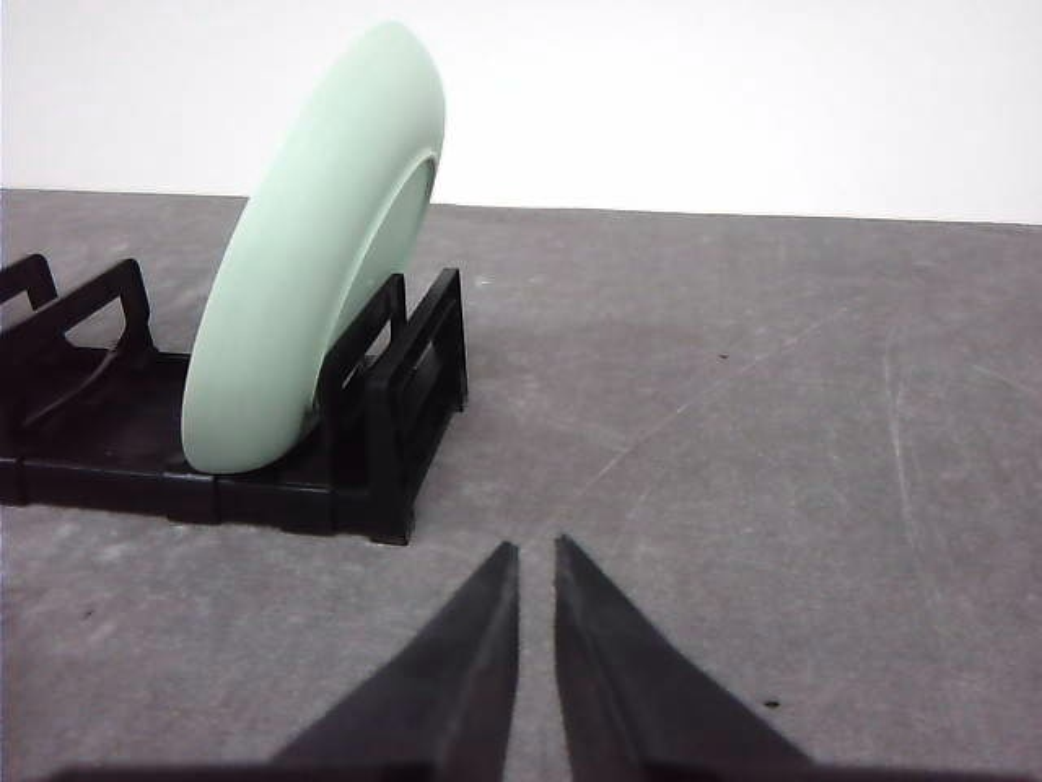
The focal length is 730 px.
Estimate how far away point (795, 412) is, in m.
0.398
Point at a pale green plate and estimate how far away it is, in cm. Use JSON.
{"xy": [311, 263], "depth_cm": 23.3}
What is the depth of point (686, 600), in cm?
28.3
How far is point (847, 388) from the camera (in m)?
0.420
